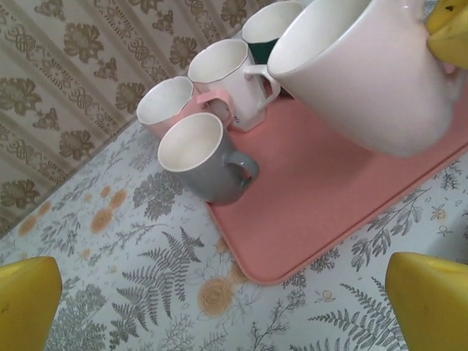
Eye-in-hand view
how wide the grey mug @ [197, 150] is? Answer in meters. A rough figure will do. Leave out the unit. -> 0.07
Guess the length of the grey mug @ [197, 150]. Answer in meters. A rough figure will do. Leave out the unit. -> 0.11
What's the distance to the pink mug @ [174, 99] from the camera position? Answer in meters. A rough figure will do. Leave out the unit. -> 0.43
